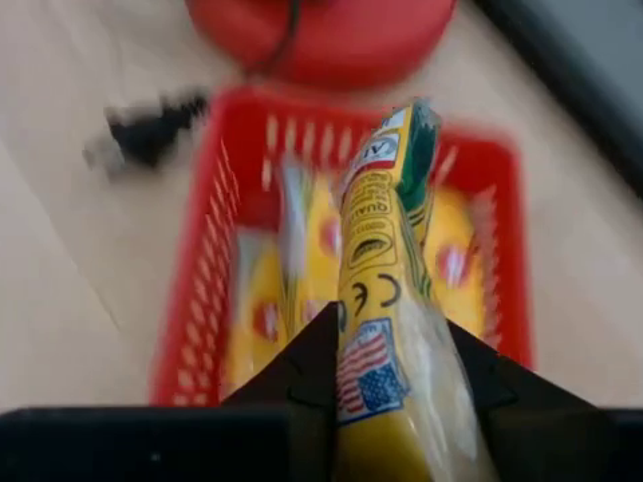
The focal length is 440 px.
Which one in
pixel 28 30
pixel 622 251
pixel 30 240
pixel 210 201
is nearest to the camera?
pixel 210 201

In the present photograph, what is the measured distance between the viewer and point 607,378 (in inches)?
8.23

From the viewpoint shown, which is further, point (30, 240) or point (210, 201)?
point (30, 240)

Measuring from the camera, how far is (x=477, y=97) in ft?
0.817

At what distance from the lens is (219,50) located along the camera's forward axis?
0.743 ft

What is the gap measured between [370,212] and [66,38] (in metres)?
0.212

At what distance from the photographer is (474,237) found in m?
0.163

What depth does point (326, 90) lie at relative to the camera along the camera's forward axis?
0.218m

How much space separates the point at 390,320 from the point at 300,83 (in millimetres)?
177

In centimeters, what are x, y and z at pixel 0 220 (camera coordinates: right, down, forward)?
(-13.2, -0.9, 18.1)

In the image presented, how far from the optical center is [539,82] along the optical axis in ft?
0.854

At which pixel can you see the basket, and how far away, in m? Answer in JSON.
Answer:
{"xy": [497, 234], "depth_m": 0.160}

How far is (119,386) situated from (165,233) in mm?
65

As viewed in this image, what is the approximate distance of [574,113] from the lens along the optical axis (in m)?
0.252

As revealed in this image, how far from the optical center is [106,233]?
18.7 centimetres

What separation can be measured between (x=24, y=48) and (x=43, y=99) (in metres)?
0.030

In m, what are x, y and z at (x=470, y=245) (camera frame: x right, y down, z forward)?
(0.056, 0.002, 0.161)

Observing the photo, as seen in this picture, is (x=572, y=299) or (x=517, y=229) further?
(x=572, y=299)
